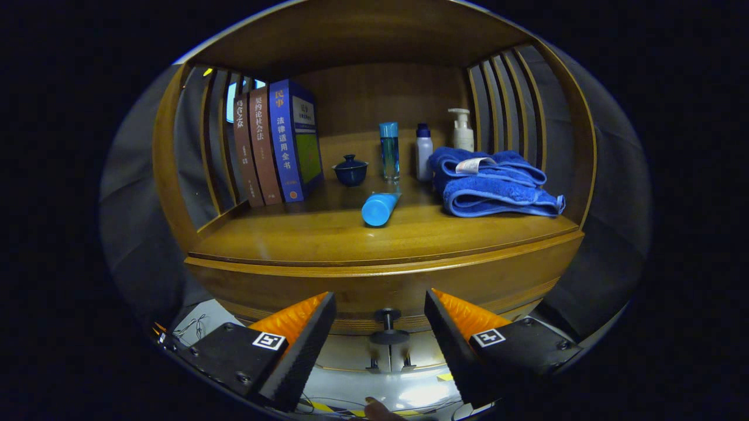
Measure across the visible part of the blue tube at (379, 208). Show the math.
Physical size ~ 3.0 cm
Opposite edges: (365, 202), (391, 213)
Size in the image = sqrt((391 - 365)**2 + (213 - 202)**2) = 28 px
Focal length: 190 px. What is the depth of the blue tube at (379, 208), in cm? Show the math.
Distance from the camera = focal length * physical size / size in the image = 190 * 3.0 / 28 = 20.4 cm
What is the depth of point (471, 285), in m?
0.143
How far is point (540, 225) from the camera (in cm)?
16.5
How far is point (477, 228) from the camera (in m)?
0.178
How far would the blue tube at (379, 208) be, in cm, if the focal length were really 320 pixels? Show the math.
Distance from the camera = focal length * physical size / size in the image = 320 * 3.0 / 28 = 34.3 cm
